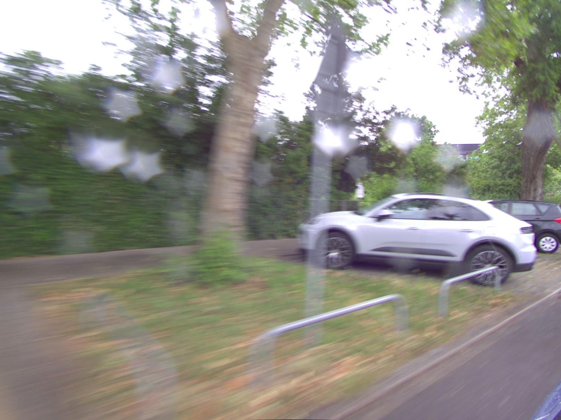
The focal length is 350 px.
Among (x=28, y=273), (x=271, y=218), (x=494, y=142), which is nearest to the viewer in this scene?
(x=28, y=273)

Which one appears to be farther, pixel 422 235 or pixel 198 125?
pixel 198 125

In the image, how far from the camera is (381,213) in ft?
22.2

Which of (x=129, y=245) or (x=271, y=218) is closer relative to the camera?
(x=129, y=245)

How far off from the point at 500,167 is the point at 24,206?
28122 mm

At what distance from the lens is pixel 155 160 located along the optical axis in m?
8.89

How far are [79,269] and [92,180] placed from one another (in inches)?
97.7

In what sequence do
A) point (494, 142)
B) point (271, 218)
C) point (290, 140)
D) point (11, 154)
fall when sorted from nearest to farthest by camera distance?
1. point (11, 154)
2. point (271, 218)
3. point (290, 140)
4. point (494, 142)

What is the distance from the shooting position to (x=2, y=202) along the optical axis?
274 inches

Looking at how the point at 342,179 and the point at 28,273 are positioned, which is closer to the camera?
the point at 28,273

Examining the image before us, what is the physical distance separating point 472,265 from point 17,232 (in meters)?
8.85

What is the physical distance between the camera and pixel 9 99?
6.84 metres

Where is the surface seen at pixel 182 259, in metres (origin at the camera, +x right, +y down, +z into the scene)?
(-1.54, 0.76, 5.58)

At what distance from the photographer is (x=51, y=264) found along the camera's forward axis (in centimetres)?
663

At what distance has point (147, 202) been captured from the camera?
8.54 m

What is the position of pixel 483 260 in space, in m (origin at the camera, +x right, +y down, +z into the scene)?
(3.79, 0.91, 6.34)

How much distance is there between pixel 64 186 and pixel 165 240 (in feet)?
8.05

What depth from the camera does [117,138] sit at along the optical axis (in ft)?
27.1

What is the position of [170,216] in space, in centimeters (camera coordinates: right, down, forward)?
(-276, 14, 888)

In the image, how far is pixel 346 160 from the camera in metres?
14.1

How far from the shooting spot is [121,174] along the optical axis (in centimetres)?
836

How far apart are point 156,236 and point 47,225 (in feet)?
7.27

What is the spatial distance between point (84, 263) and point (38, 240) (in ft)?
4.74
